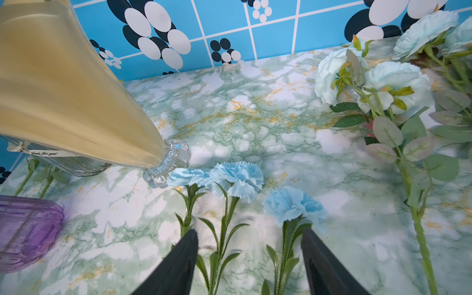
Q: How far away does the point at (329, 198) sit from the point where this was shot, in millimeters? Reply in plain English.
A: I'd say 214 mm.
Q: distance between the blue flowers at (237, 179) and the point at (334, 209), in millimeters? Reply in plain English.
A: Roughly 125 mm.
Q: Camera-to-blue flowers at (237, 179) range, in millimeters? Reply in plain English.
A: The depth is 202 mm.
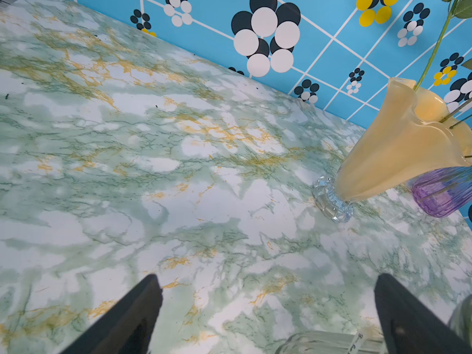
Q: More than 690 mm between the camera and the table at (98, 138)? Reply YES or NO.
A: NO.
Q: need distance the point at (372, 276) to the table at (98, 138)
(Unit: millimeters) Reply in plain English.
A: 467 mm or so.
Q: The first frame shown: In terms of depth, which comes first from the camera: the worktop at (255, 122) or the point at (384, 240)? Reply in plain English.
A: Should be the point at (384, 240).
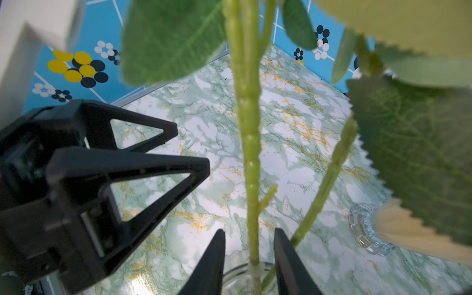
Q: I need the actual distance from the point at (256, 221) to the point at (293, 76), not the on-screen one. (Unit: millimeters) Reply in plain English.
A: roughly 536 mm
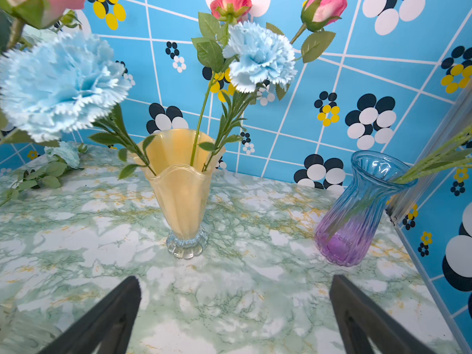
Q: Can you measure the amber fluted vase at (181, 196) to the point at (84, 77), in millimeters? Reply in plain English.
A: Around 218 mm, point to point.
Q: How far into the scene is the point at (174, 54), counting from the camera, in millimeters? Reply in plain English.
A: Around 519 mm.
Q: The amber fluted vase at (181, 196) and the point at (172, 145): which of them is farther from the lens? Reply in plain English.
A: The point at (172, 145), by depth.
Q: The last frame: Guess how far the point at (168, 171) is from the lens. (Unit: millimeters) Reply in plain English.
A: I'd say 272 mm.
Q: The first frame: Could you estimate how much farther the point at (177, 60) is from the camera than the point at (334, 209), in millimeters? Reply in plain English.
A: I'd say 235 mm.
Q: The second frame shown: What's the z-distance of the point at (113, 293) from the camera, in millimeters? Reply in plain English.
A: The depth is 258 mm.
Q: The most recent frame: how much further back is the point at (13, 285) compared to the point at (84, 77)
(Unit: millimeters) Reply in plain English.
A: Looks like 228 mm.
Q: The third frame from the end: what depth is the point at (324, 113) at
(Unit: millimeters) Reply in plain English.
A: Roughly 637 mm from the viewpoint.
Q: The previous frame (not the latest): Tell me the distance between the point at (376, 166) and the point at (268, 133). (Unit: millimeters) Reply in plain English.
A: I'd say 372 mm.
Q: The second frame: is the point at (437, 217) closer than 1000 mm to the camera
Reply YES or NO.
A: YES.
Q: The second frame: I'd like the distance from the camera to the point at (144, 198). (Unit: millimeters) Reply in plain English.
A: 316 mm, roughly.
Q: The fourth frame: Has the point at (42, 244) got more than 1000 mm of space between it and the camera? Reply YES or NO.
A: NO.
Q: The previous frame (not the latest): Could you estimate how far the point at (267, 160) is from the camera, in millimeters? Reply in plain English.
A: About 396 mm.
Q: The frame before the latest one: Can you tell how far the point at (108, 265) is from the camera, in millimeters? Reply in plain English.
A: The depth is 91 mm.
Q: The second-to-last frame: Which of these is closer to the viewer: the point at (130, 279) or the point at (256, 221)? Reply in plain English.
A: That would be the point at (256, 221).
